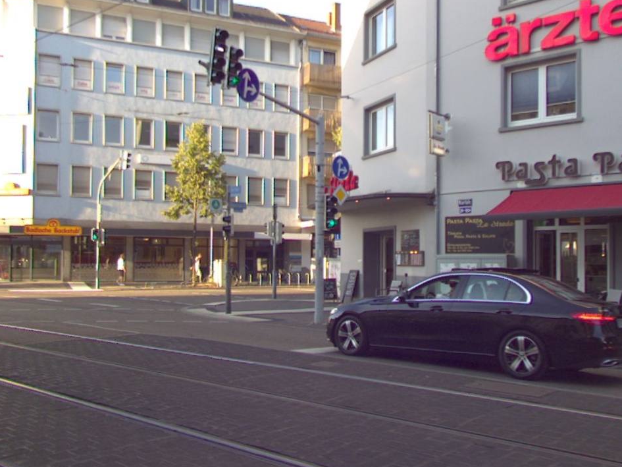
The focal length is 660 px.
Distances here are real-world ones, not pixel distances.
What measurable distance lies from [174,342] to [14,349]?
2555 millimetres

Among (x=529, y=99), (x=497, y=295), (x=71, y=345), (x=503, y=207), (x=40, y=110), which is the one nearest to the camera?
(x=497, y=295)

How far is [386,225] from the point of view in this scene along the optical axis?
2022 cm

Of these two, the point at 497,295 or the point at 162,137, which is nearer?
the point at 497,295

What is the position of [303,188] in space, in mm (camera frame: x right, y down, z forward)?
(-474, -2976, 44304)

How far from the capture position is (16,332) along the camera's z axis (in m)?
12.9

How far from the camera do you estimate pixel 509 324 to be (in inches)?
342

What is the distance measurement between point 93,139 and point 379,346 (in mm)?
32544

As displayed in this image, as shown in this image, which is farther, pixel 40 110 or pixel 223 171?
pixel 223 171

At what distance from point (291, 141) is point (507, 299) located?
35978mm

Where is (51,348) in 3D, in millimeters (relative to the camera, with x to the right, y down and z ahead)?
(-4194, 1817, 10555)

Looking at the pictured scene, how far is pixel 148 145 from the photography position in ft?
158

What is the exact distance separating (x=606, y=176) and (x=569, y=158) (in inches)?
38.5

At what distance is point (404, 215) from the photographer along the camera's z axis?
63.3 feet

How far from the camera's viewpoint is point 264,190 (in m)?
43.1

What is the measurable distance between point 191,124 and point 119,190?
6014 millimetres

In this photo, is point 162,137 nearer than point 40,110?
No

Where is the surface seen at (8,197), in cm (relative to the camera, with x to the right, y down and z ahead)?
(-1719, -201, 3714)

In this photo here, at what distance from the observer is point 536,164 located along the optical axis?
52.9ft

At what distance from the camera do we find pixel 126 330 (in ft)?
45.0

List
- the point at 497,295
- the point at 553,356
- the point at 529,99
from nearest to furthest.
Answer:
the point at 553,356 → the point at 497,295 → the point at 529,99

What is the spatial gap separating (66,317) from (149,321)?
99.4 inches

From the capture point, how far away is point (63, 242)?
37.7 m
